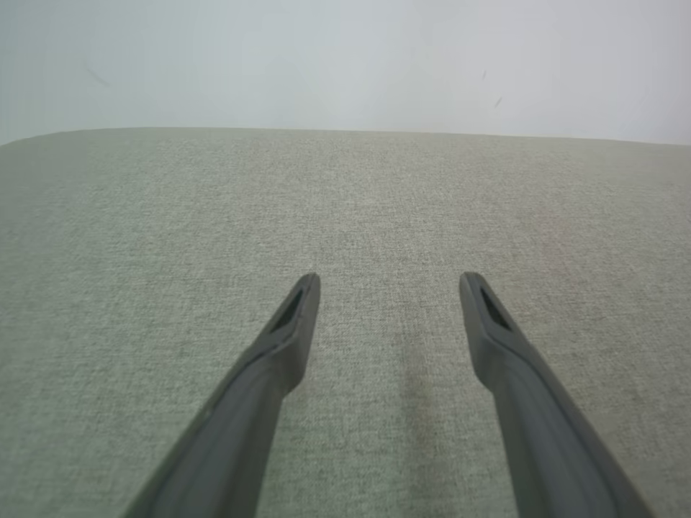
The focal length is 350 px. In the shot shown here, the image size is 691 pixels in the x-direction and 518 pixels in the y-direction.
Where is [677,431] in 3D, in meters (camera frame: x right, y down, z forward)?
(0.137, 0.072, 0.128)

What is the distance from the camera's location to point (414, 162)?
292mm

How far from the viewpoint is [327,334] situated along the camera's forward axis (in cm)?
16.2

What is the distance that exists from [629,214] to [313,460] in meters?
0.262

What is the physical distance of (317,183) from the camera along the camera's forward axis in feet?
0.852

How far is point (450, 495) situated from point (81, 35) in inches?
24.57

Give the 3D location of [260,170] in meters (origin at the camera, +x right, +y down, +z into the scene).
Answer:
(-0.064, -0.068, 0.277)

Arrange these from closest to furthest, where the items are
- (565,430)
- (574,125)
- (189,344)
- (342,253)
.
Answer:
(565,430)
(189,344)
(342,253)
(574,125)

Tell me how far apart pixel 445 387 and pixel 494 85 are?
0.512 metres

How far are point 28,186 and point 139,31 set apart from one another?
0.310 m

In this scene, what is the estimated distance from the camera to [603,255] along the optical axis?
0.199 metres

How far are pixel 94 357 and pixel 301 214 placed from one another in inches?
4.96

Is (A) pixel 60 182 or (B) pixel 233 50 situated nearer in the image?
(A) pixel 60 182

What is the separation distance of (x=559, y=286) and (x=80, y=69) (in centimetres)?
61.9

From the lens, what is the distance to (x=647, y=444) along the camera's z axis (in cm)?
12.6

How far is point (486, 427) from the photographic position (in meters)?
0.133

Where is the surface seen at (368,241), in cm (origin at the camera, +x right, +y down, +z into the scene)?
(1.4, -1.0, 20.9)

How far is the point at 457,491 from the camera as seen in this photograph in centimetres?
11.9

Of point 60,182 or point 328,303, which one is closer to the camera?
point 328,303

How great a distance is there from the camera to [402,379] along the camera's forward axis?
147 mm

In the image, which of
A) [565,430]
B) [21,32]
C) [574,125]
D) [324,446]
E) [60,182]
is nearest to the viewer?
[565,430]

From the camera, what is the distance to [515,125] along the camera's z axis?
1.766ft

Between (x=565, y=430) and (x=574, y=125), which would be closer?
(x=565, y=430)
